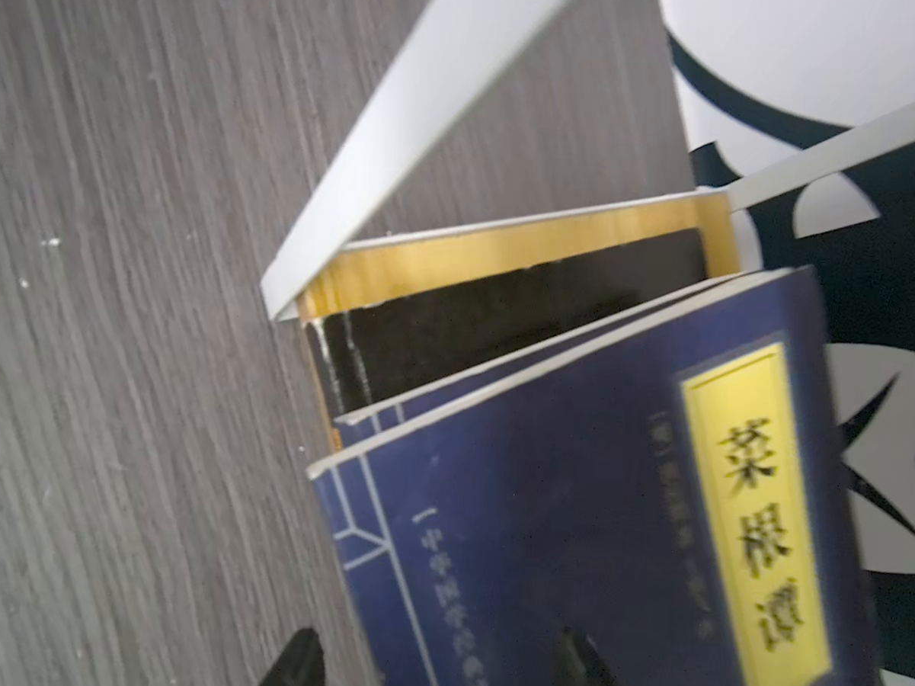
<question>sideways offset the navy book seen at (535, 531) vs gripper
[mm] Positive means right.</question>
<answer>20</answer>
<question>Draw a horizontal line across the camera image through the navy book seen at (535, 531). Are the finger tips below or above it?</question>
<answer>below</answer>
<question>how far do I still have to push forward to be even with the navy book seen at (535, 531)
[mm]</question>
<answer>19</answer>
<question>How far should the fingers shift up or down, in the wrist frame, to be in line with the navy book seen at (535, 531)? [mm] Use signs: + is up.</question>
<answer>10</answer>
